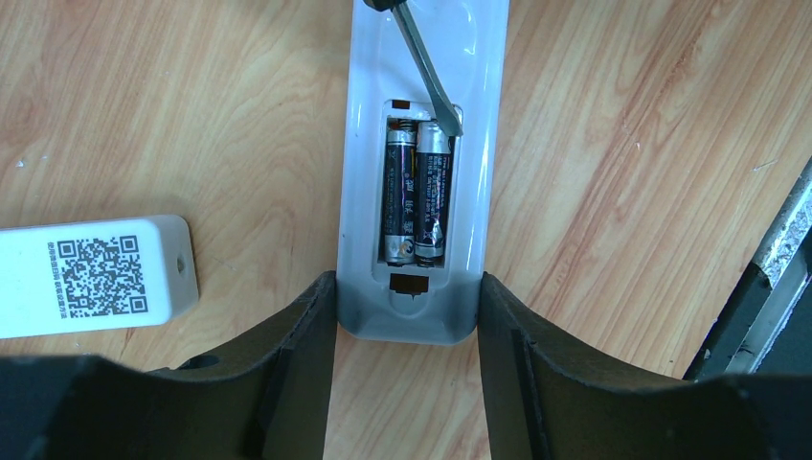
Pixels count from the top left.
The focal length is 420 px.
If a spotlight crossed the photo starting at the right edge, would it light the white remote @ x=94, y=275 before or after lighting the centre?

After.

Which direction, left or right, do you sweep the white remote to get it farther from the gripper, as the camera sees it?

Left.

